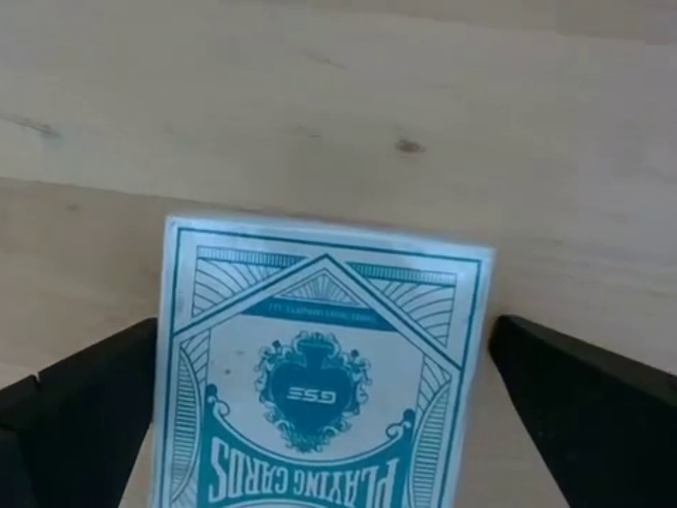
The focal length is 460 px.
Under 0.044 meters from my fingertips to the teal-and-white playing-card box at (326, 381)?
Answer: yep
